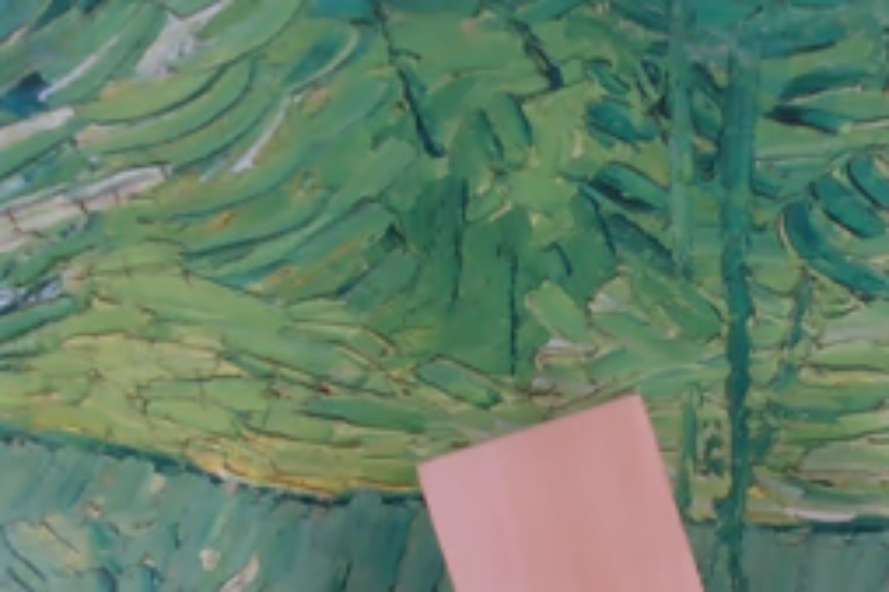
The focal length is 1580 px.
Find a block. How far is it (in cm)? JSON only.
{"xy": [565, 537], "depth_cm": 39.1}
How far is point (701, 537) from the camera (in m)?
0.450
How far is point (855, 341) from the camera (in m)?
0.450
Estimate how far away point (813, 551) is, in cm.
45.1
